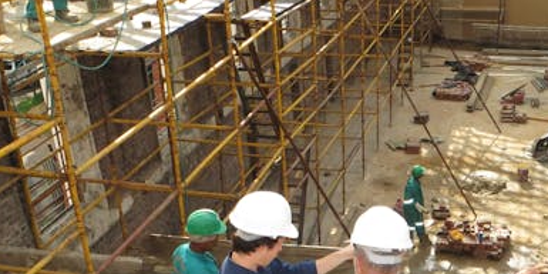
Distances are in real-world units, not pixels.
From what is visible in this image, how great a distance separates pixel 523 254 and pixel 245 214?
734 centimetres

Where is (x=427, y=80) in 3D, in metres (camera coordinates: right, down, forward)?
(3.90, -1.43, 17.16)

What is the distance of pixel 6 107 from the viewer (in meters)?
6.58

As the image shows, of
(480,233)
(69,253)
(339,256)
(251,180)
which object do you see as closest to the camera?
(339,256)

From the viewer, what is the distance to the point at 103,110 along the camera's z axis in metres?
8.26

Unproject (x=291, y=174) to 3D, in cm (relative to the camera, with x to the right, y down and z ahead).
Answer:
(31, 66, 1212)

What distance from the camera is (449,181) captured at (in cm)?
1196

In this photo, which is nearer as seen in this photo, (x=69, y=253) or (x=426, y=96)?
(x=69, y=253)

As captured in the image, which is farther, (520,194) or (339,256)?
(520,194)

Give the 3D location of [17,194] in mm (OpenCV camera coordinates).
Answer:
(-2481, 560, 7182)

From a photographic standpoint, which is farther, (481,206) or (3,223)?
(481,206)

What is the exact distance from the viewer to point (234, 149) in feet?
35.8

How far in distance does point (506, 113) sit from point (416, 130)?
2.08m

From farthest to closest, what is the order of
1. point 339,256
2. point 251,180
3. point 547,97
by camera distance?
point 547,97, point 251,180, point 339,256

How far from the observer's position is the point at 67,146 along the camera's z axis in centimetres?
514

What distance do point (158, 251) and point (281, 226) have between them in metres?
3.52

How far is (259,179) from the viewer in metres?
7.72

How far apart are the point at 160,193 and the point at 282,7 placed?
3.10 metres

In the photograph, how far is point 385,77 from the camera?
17.5 meters

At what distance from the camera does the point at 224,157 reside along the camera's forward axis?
10666 millimetres

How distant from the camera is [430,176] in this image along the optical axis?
12.2m

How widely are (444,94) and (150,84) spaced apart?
8579 mm

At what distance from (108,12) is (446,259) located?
584cm
